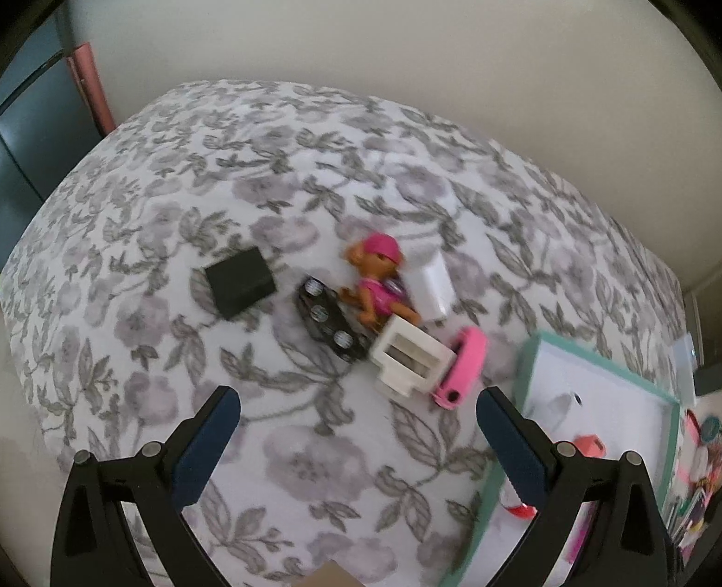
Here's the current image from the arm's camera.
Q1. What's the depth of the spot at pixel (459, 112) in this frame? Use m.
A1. 0.384 m

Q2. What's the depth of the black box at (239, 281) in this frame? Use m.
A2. 0.205 m

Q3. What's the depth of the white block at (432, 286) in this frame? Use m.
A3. 0.194 m

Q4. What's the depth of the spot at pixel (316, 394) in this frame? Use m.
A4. 0.196 m

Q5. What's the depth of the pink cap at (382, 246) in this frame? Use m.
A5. 0.215 m

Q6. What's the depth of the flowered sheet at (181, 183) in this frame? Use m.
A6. 0.294 m

